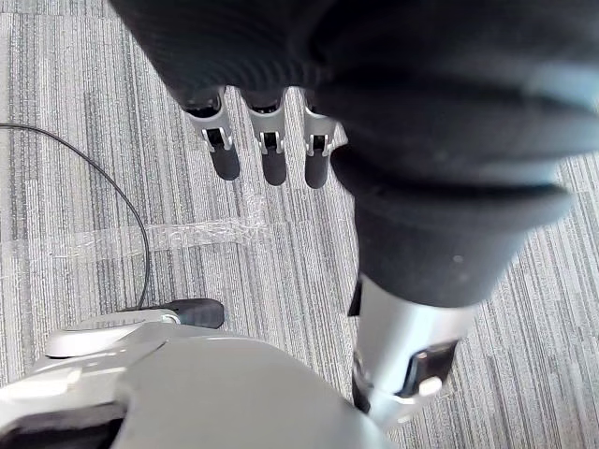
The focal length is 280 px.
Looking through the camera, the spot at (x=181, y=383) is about 0.111 metres away.
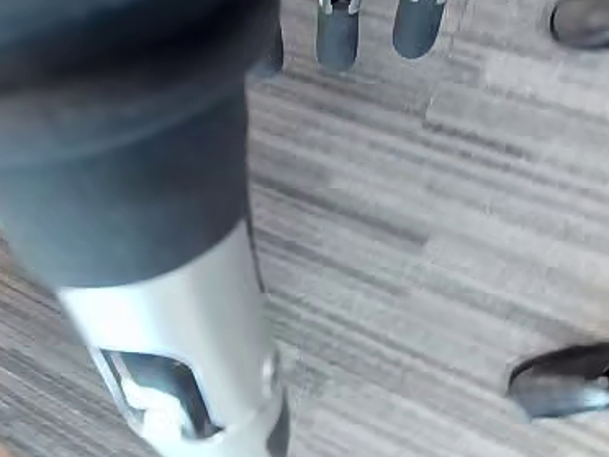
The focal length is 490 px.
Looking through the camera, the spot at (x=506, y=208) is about 0.568 metres away.
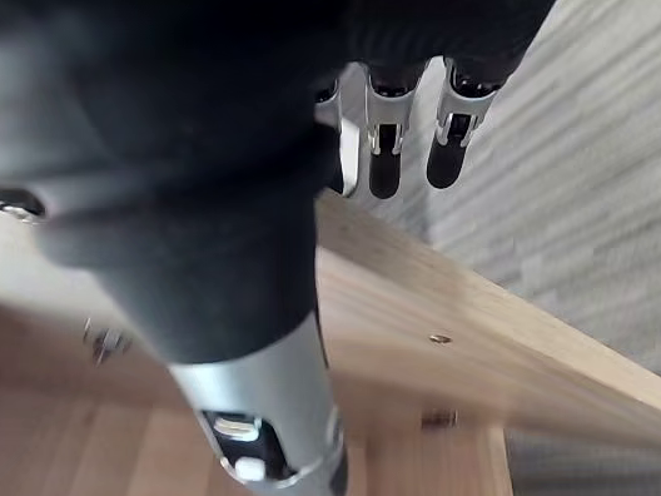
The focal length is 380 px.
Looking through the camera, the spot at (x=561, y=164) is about 0.860 metres away.
